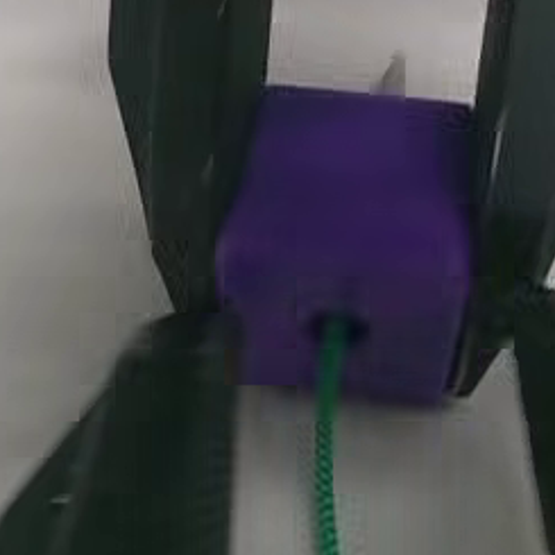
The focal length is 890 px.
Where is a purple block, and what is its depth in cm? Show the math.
Location: (349, 216)
Edges: (222, 231), (470, 256)
Size in pixels = √((470 − 222)² + (256 − 231)²) = 249 px
Physical size ≈ 2.7 cm
Distance = focal length × physical size / size in pixels = 890 × 2.7 / 249 = 9.7 cm
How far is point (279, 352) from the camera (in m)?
0.107
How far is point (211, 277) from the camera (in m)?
0.100
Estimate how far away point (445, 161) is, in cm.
10.0
